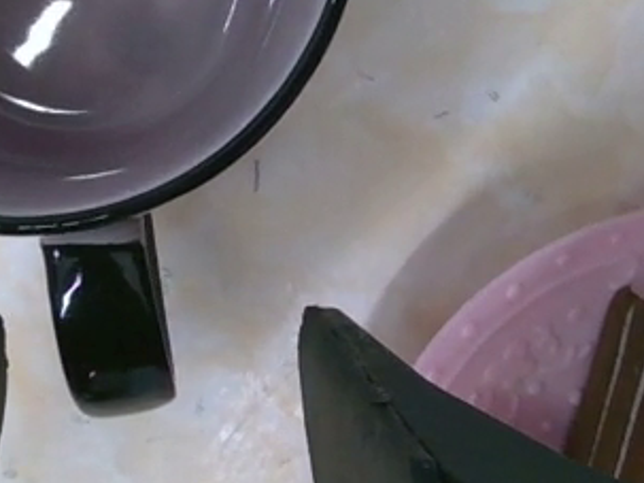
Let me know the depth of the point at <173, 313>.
20.9 cm or so.

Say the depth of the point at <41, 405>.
20.7 cm or so.

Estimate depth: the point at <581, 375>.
The point at <581, 375> sits about 22.4 cm away.

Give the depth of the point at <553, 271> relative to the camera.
Maybe 20.3 cm.

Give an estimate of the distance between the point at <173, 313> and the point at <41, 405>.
They're about 3.7 cm apart.

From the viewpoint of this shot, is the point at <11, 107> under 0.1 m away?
no

